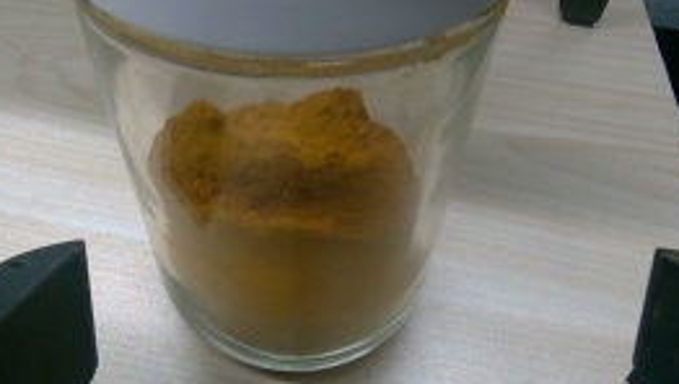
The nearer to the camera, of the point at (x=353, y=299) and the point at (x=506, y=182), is the point at (x=353, y=299).
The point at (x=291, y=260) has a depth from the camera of 85 mm.
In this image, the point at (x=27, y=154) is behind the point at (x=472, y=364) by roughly 37 mm.
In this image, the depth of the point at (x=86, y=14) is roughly 66 mm.
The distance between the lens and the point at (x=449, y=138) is 80 mm.
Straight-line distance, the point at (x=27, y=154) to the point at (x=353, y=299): 120 mm.
